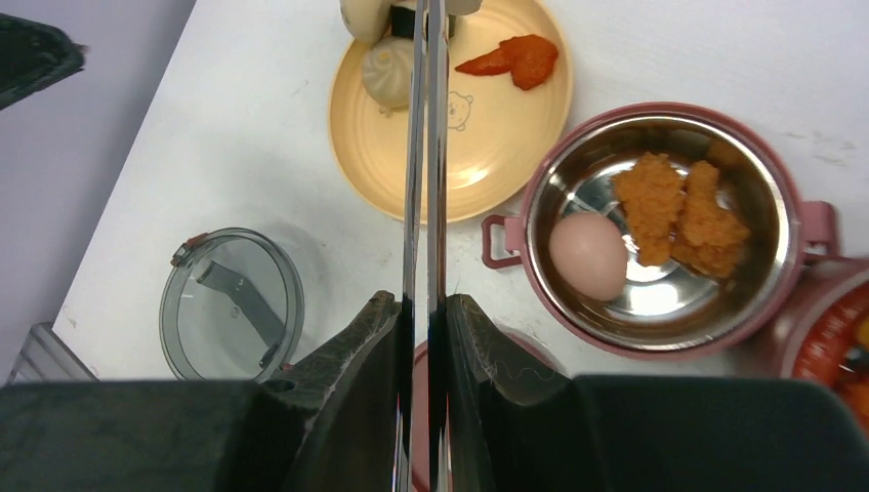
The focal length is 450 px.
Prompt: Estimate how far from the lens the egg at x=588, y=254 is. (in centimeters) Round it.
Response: 28 centimeters

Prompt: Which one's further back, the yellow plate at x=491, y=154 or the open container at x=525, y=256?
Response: The yellow plate

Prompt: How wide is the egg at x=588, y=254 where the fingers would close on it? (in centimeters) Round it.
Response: 4 centimeters

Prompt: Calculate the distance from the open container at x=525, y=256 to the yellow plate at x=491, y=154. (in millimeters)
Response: 107 millimeters

